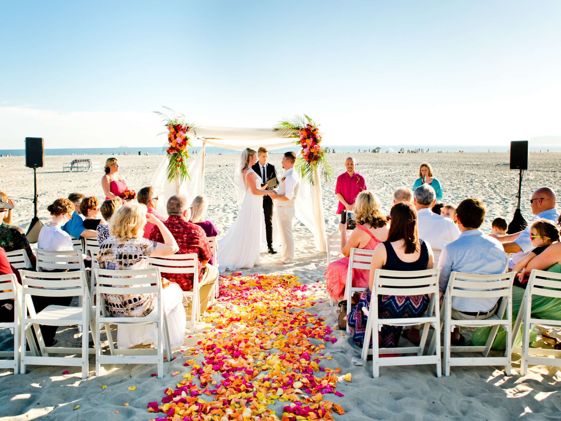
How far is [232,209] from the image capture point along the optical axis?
12.8 meters

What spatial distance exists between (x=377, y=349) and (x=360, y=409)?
597 mm

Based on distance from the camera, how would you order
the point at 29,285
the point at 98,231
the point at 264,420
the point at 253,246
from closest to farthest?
1. the point at 264,420
2. the point at 29,285
3. the point at 98,231
4. the point at 253,246

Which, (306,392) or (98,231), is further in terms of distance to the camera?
(98,231)

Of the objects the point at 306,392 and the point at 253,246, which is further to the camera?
the point at 253,246

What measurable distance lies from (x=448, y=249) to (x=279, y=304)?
7.77 feet

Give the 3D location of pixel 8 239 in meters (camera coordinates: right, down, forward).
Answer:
(-3.10, 0.33, 4.25)

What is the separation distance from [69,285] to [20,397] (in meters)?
0.94

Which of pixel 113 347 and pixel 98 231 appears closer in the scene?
pixel 113 347

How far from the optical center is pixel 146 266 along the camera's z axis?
3.66 m

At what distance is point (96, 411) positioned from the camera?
290 centimetres

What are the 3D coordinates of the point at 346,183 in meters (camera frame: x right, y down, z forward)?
(1.33, -0.55, 7.66)

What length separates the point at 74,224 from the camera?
5.21 meters

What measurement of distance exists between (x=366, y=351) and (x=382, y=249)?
0.99m

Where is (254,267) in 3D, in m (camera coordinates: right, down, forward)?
(-0.48, 1.06, 7.10)

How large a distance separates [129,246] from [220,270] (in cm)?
339

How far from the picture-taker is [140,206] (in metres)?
3.60

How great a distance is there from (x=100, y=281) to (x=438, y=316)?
3054 mm

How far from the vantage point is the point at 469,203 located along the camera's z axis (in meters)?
3.73

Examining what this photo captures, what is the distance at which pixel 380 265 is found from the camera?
11.6 feet

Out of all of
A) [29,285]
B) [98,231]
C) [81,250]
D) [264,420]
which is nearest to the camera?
[264,420]

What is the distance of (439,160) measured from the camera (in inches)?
1583

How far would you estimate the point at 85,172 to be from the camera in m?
27.0
